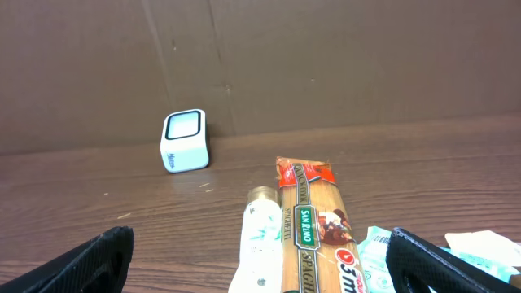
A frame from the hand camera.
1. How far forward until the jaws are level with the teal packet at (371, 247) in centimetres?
13.9 cm
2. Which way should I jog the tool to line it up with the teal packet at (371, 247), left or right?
right
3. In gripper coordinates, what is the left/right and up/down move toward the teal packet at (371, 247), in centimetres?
right by 12.1 cm / down by 14.5 cm
